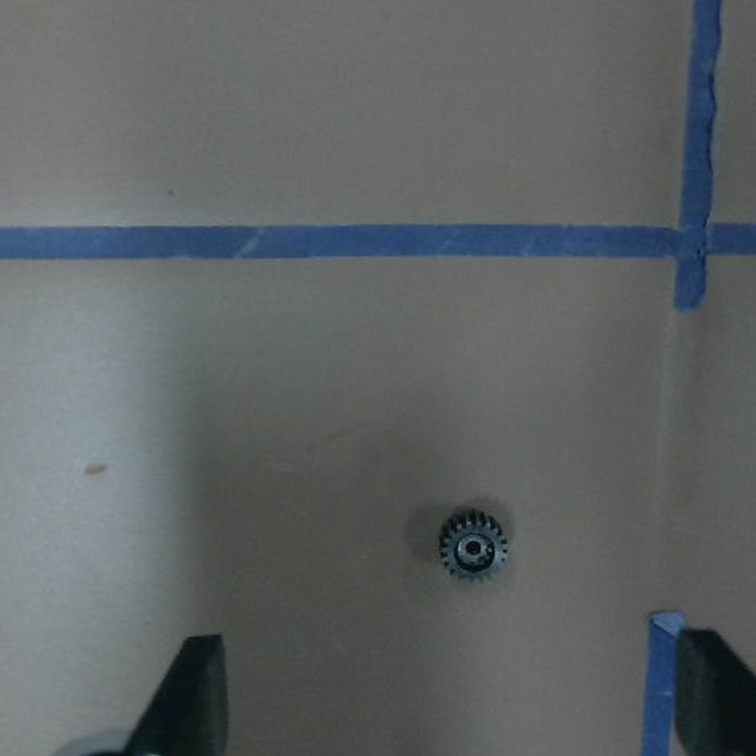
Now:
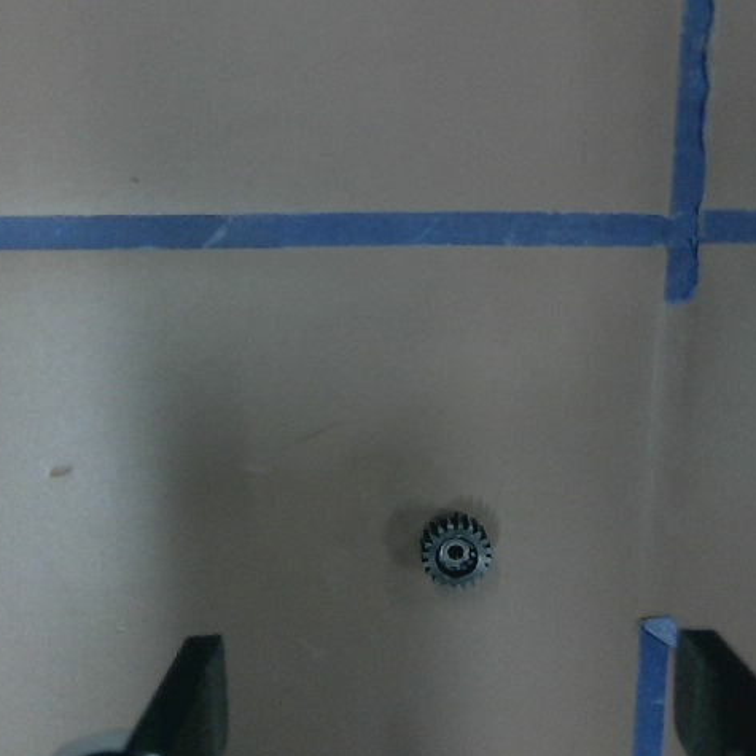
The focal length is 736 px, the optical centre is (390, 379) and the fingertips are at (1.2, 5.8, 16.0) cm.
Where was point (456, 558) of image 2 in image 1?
[473, 554]
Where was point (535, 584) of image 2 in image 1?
[549, 579]
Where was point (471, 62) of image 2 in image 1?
[489, 83]
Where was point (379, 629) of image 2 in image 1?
[399, 622]
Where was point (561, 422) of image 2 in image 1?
[574, 424]
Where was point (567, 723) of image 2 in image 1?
[579, 714]
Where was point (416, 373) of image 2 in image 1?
[436, 376]
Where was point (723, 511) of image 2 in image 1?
[729, 510]
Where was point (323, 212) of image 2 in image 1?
[350, 224]
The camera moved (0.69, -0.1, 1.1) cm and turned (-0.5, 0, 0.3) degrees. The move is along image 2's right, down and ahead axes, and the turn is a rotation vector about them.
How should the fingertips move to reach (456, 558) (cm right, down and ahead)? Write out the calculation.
Same point in image 1: (473, 554)
Lens distortion: small
With the camera's turn undone = (473, 554) rotated by (0.5, 0, -0.3) degrees = (474, 547)
Disparity in x = 474 − 456 = 18 px
Pixels from centre = 474 − 390 = 84 px
Depth = (focal length × move right − pixels from centre × move ahead) ÷ disparity = (736 × 0.69 − 84 × 1.1) ÷ 18 = (507.84 − 92.4) ÷ 18 = 415.44 ÷ 18 = 23.1 cm
Right of the camera = (x − centre x) × depth ÷ focal length = (456 − 390) × 23.1 ÷ 736 = 2.1 cm
Down from the camera = (y − centre y) × depth ÷ focal length = (558 − 379) × 23.1 ÷ 736 = 5.6 cm
Offset = (right, down, depth) − fingertips = (2.1, 5.6, 23.1) − (1.2, 5.8, 16.0) = (0.9, -0.2, 7.1) cm
Would closing now pinch that exact spot? no
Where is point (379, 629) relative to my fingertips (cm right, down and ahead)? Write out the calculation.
Same point in image 1: (399, 622)
Lens distortion: small
With the camera's turn undone = (399, 622) rotated by (0.5, 0, -0.3) degrees = (400, 615)
Disparity in x = 400 − 379 = 21 px
Pixels from centre = 400 − 390 = 10 px
Depth = (focal length × move right − pixels from centre × move ahead) ÷ disparity = (736 × 0.69 − 10 × 1.1) ÷ 21 = (507.84 − 11) ÷ 21 = 496.84 ÷ 21 = 23.7 cm
Right of the camera = (x − centre x) × depth ÷ focal length = (379 − 390) × 23.7 ÷ 736 = -0.4 cm
Down from the camera = (y − centre y) × depth ÷ focal length = (629 − 379) × 23.7 ÷ 736 = 8.1 cm
Offset = (right, down, depth) − fingertips = (-0.4, 8.1, 23.7) − (1.2, 5.8, 16.0) = (-1.6, 2.3, 7.7) cm
Would closing now pinch that exact spot? no
